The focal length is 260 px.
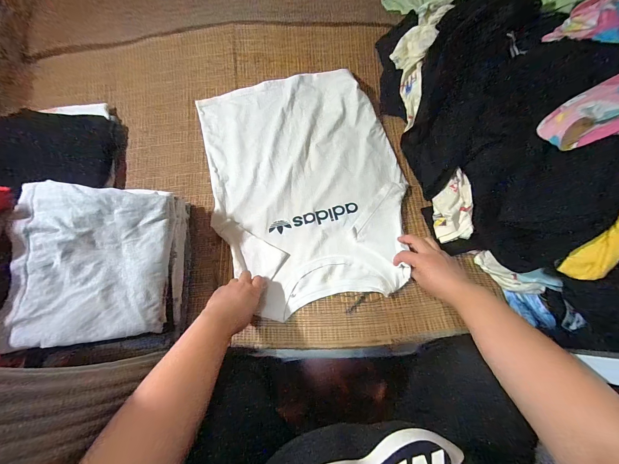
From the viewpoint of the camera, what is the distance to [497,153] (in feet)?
1.56

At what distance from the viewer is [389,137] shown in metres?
0.62

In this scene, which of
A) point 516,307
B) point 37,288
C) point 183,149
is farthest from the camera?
point 183,149

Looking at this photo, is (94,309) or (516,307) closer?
(94,309)

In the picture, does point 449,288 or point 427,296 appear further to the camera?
point 427,296

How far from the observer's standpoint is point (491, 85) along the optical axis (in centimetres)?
48.9

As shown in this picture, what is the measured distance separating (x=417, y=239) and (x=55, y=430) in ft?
1.71

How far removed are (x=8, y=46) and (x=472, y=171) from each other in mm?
1131

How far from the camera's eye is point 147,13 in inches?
33.91

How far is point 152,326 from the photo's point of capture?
1.215 ft

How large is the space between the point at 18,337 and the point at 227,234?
0.31 metres

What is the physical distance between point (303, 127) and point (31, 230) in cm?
50.7

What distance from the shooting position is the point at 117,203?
40.3cm

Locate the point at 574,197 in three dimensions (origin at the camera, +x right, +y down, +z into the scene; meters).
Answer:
(0.385, -0.051, 0.382)

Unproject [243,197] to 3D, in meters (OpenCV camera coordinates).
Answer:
(-0.142, -0.075, 0.570)

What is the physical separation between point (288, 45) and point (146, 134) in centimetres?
40.1

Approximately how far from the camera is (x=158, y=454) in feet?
0.74

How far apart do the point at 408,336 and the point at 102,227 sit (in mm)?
519

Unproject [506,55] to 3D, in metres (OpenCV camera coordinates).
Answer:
(0.368, -0.331, 0.492)

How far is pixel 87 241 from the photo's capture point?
38.8cm

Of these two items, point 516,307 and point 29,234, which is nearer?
point 29,234

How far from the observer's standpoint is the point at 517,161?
1.477 ft

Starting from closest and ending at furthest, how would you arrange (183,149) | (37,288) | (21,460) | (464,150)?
1. (21,460)
2. (37,288)
3. (464,150)
4. (183,149)
